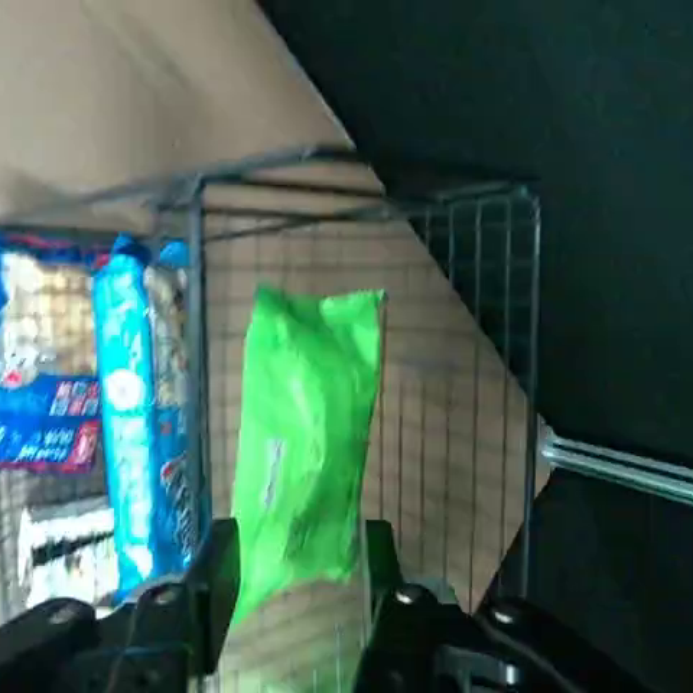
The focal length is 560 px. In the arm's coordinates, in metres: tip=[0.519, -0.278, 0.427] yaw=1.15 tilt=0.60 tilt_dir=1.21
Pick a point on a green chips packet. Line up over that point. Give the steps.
Green chips packet: at (306, 442)
Going straight down, the gripper lands at: (231, 495)
Error right in the picture ≈ 0.018 m
Error up in the picture ≈ 0.020 m
Picture right, in the arm's axes = (cos(yaw), sin(yaw)) = (cos(1.15), sin(1.15)) = (0.408, 0.913)
Picture up, in the arm's axes = (-sin(yaw), cos(yaw)) = (-0.913, 0.408)
Move = error right × picture right + error up × picture up = 0.018 × (0.408, 0.913) + 0.020 × (-0.913, 0.408) = (-0.011, 0.025) m
Goal = tip + move = (0.519, -0.278) + (-0.011, 0.025) = (0.508, -0.253) m
Length of the move = √((-0.011)² + 0.025²) = 0.027 m
Lined up already (within 0.02 m)? 0.027 ≥ 0.02, so no
